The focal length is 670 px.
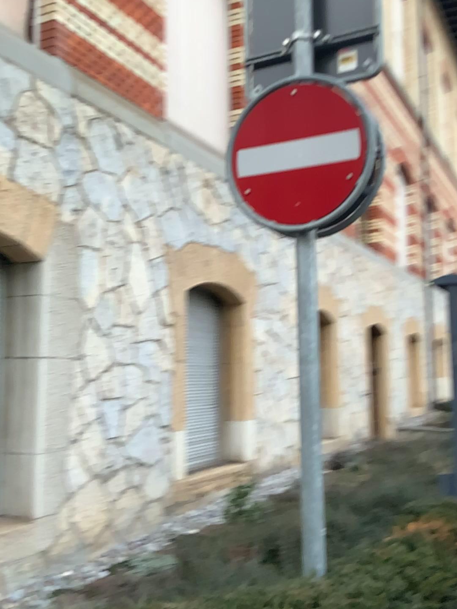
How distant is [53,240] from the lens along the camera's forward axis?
4850mm

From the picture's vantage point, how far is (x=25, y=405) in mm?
4741

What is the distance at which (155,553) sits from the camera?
429 cm

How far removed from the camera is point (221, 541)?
14.4 feet

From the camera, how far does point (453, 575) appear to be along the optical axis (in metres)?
2.59

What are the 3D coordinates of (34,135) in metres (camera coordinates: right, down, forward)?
(-1.37, -1.20, 4.81)

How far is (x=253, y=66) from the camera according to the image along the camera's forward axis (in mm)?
2695

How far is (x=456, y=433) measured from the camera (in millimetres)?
3968

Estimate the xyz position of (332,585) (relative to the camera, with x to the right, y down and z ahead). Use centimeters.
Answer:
(33, 89, 211)

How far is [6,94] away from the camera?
183 inches

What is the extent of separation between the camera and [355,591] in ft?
6.85

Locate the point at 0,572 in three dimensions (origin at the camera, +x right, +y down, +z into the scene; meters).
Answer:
(-1.43, 1.69, 4.26)

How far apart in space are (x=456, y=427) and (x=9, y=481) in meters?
3.03
